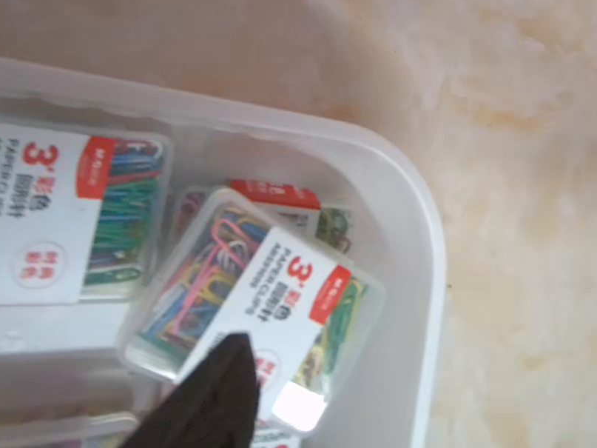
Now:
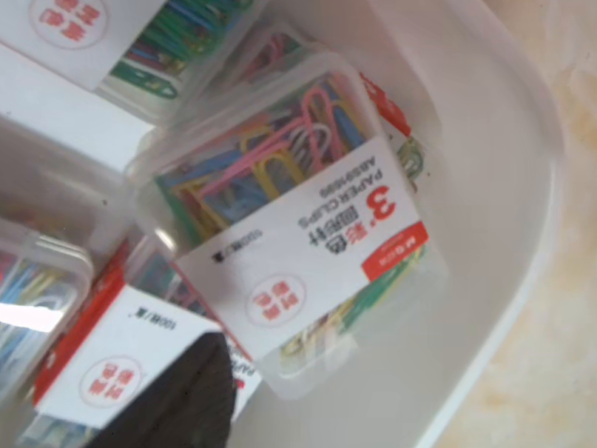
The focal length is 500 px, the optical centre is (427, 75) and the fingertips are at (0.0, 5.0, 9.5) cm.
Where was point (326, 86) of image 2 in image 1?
[227, 213]
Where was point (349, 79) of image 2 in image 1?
[237, 202]
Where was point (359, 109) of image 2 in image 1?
[256, 217]
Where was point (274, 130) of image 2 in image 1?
[202, 262]
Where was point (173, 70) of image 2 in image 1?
[131, 258]
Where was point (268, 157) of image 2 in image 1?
[208, 282]
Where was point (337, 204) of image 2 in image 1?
[267, 286]
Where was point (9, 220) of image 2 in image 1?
[66, 418]
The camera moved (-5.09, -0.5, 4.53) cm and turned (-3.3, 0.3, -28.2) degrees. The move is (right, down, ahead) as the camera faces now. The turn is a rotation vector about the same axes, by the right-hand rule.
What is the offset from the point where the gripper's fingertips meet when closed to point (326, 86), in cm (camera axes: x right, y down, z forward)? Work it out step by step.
Match in image 1: (227, 213)
Lens distortion: small
Without the rotation = (227, 213) rotated by (3.3, -0.3, 28.2) degrees = (191, 74)
Shift in x = 191 − 326 = -135 px
Pixels from centre = 191 − 427 = -236 px
Depth = (focal length × move right − pixels from centre × move ahead) / shift = (500 × (-5.09) − (-236) × 4.53) / (-135) = (-2545 − (-1069.08)) / (-135) = -1475.92 / (-135) = 10.9 cm
Right of the camera = (x − centre x) × depth / focal length = (326 − 427) × 10.9 / 500 = -2.2 cm
Down from the camera = (y − centre y) × depth / focal length = (86 − 75) × 10.9 / 500 = 0.2 cm
Offset = (right, down, depth) − fingertips = (-2.2, 0.2, 10.9) − (0.0, 5.0, 9.5) = (-2.2, -4.8, 1.4) cm
Between the fingers? no
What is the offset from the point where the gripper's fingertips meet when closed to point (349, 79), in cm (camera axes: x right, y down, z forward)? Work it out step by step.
Match in image 1: (237, 202)
Lens distortion: small
Without the rotation = (237, 202) rotated by (3.3, -0.3, 28.2) degrees = (205, 69)
Shift in x = 205 − 349 = -144 px
Pixels from centre = 205 − 427 = -222 px
Depth = (focal length × move right − pixels from centre × move ahead) / shift = (500 × (-5.09) − (-222) × 4.53) / (-144) = (-2545 − (-1005.66)) / (-144) = -1539.34 / (-144) = 10.7 cm
Right of the camera = (x − centre x) × depth / focal length = (349 − 427) × 10.7 / 500 = -1.7 cm
Down from the camera = (y − centre y) × depth / focal length = (79 − 75) × 10.7 / 500 = 0.1 cm
Offset = (right, down, depth) − fingertips = (-1.7, 0.1, 10.7) − (0.0, 5.0, 9.5) = (-1.7, -4.9, 1.2) cm
Between the fingers? no
